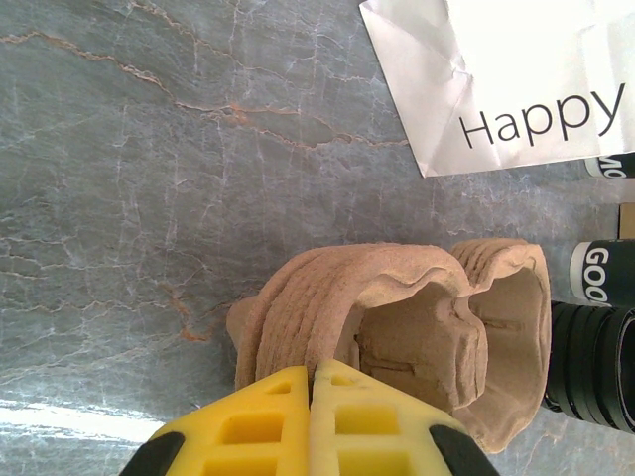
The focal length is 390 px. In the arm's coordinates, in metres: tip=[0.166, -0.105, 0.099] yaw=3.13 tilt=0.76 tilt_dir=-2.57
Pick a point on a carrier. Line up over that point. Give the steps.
Carrier: at (337, 289)
Where the gripper would land: (265, 355)
Error right in the image ≈ 0.016 m
Error up in the image ≈ 0.019 m
Image right, in the arm's axes = (cos(yaw), sin(yaw)) = (cos(3.13), sin(3.13)) = (-1.000, 0.012)
Image up, in the arm's axes = (-sin(yaw), cos(yaw)) = (-0.012, -1.000)
Move = error right × image right + error up × image up = 0.016 × (-1.000, 0.012) + 0.019 × (-0.012, -1.000) = (-0.016, -0.019) m
New position = tip + move = (0.166, -0.105) + (-0.016, -0.019) = (0.150, -0.124) m
Length of the move = √((-0.016)² + (-0.019)²) = 0.025 m
Lined up before moving (within 0.02 m)? 0.025 ≥ 0.02, so no
